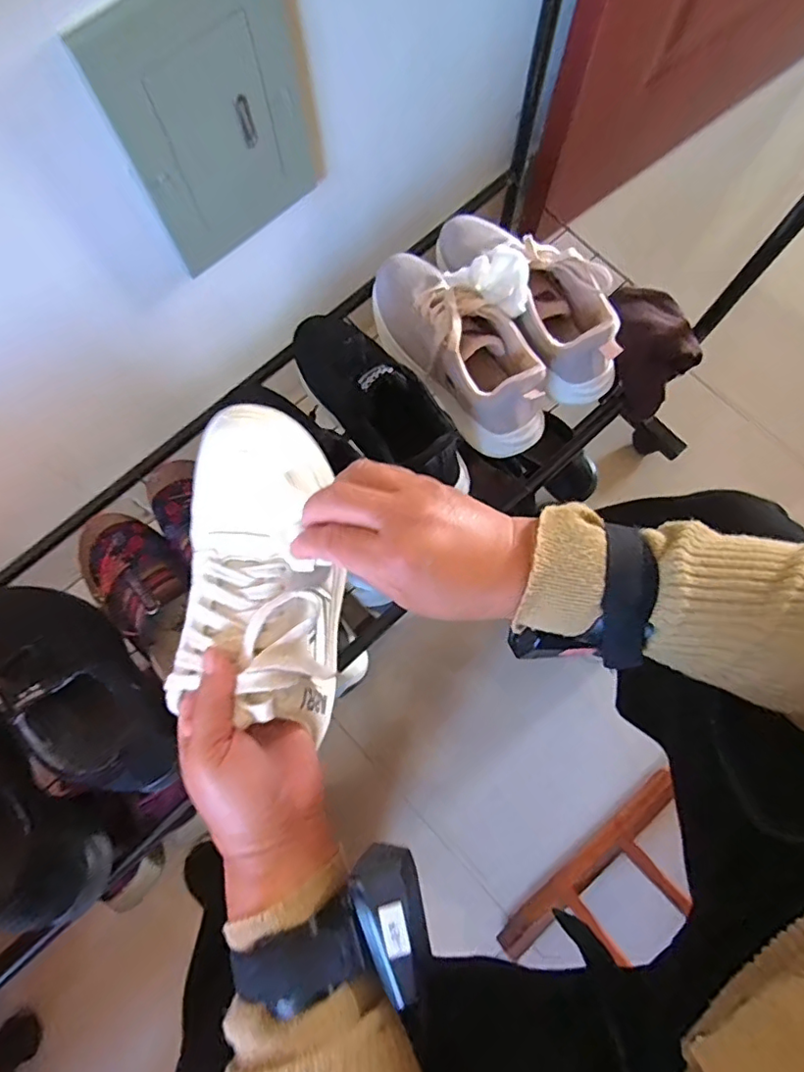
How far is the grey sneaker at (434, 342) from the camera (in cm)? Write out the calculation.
Edges: (386, 261), (540, 439)
Actual size parallel to the image plane: about 23.6 cm
Apparent size = sqrt((540 - 386)^2 + (439 - 261)^2) = 235 px
Focal length: about 550 px
Distance from the camera = focal length * actual size / apparent size = 550 * 23.6 / 235 = 55.2 cm
